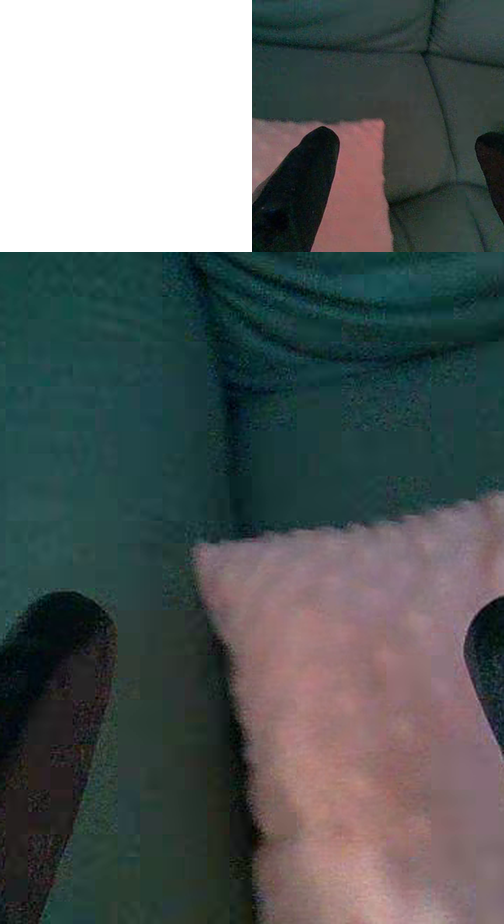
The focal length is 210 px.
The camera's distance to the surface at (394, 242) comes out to 23.1cm.
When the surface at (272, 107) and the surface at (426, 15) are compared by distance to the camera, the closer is the surface at (272, 107).
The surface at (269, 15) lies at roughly 30.8cm from the camera.
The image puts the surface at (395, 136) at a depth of 30.7cm.
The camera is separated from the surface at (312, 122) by 27.8cm.
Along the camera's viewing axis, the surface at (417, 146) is 31.0cm out.
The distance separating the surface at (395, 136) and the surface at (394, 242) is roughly 13.6cm.
